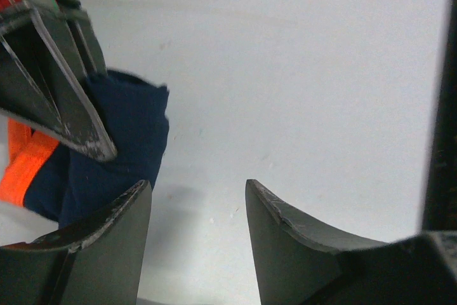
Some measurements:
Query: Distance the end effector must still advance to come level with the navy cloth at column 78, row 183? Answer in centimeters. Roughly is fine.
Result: 1 cm.
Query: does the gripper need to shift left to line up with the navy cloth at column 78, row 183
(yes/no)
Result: Yes.
